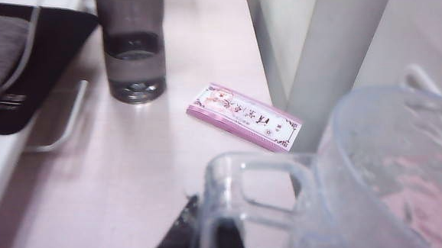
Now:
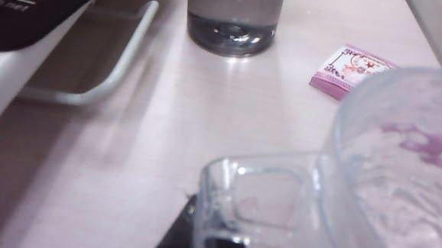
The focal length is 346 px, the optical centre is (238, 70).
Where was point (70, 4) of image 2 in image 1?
[37, 99]
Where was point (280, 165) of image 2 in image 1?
[164, 163]
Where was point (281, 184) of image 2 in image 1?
[164, 172]
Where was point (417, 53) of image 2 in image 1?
[255, 80]
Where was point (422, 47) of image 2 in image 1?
[259, 76]
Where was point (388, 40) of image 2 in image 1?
[239, 75]
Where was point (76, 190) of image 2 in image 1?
[57, 194]
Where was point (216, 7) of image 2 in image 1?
[123, 78]
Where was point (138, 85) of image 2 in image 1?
[82, 133]
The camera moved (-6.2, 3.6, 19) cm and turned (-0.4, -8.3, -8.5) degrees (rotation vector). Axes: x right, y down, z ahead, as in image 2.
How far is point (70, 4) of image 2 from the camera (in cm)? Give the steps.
Match in image 1: (37, 99)
Lens distortion: small
With the camera's turn undone = (37, 99) rotated by (0.4, 8.3, 8.5) degrees = (97, 70)
Shift in y = 70 - 4 = 66 px
Pixels from centre = 70 - 70 = 0 px
Depth = (focal length · move down - pixels from centre · move ahead) / shift = (346 · 3.6 - 0 · 19) / 66 = (1245.6 - 0) / 66 = 1245.6 / 66 = 18.9 cm
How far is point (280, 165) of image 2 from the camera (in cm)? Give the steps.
Match in image 1: (164, 163)
Lens distortion: small
With the camera's turn undone = (164, 163) rotated by (0.4, 8.3, 8.5) degrees = (203, 150)
Shift in x = 203 - 280 = -77 px
Pixels from centre = 203 - 238 = -35 px
Depth = (focal length · move right - pixels from centre · move ahead) / shift = (346 · (-6.2) - (-35) · 19) / (-77) = (-2145.2 - (-665)) / (-77) = -1480.2 / (-77) = 19.2 cm
